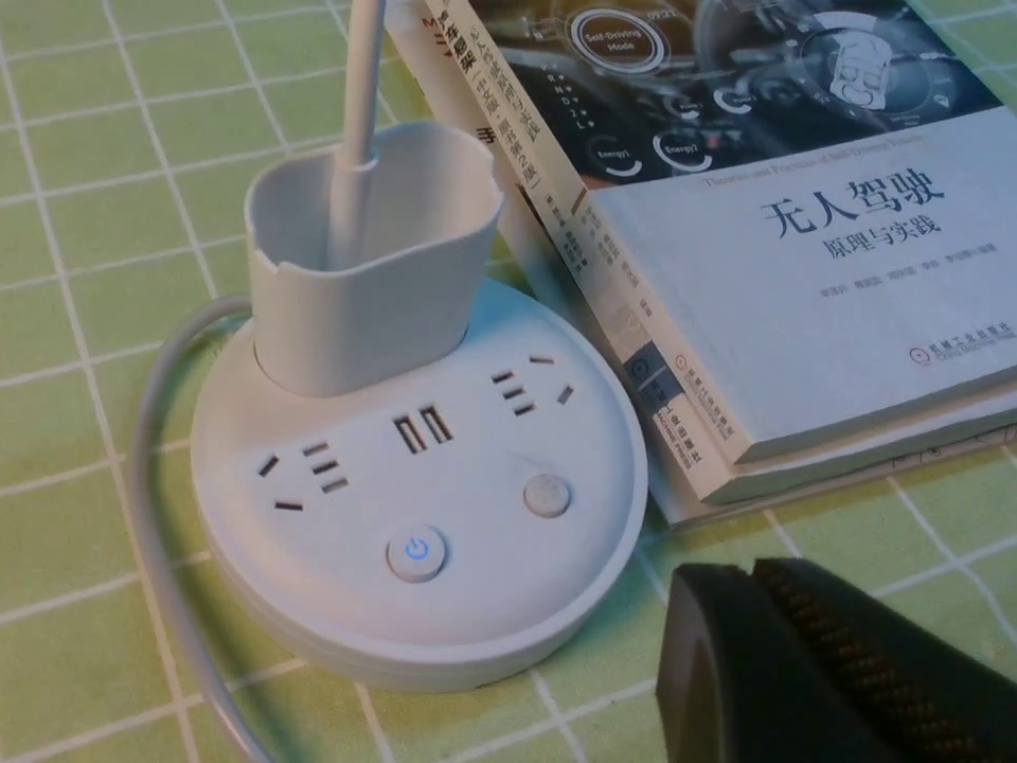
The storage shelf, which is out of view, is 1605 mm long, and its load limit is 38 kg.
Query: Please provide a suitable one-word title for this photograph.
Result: Workspace
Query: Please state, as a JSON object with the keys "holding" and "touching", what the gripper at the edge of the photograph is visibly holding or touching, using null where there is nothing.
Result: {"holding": null, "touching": null}
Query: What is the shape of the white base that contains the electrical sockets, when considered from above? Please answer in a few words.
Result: Round, like a disc
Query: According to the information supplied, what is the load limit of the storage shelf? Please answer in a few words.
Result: 38 kg
